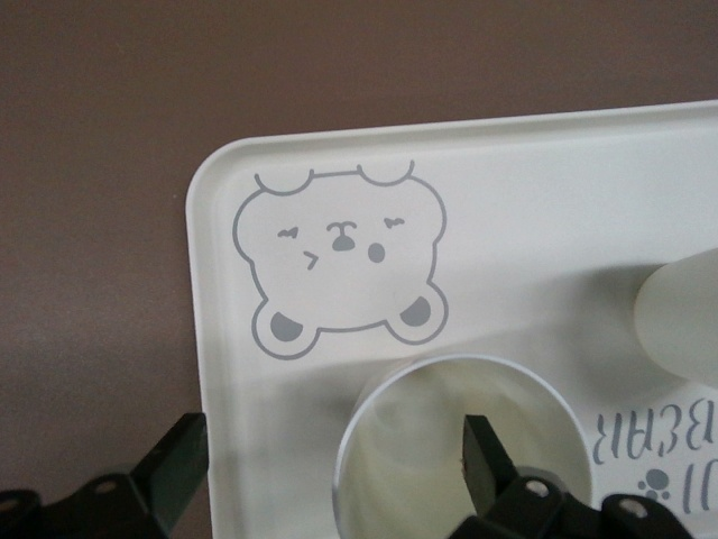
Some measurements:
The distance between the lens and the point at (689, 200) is 8.8 inches.
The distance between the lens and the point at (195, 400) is 8.0 inches.
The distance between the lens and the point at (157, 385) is 8.0 inches.
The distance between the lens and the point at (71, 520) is 3.9 inches.
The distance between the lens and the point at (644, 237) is 8.7 inches.
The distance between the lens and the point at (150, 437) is 7.9 inches.
